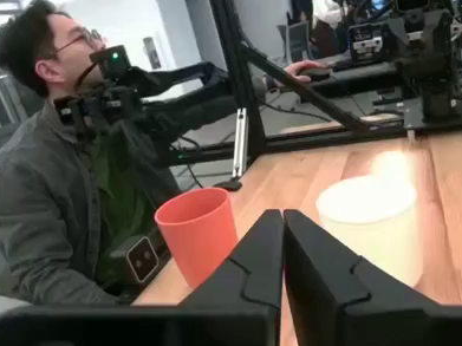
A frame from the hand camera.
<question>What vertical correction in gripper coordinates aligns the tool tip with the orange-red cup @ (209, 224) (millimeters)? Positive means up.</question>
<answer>-131</answer>
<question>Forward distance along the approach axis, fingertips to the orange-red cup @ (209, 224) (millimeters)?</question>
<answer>223</answer>
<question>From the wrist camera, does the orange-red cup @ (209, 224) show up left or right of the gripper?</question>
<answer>left</answer>
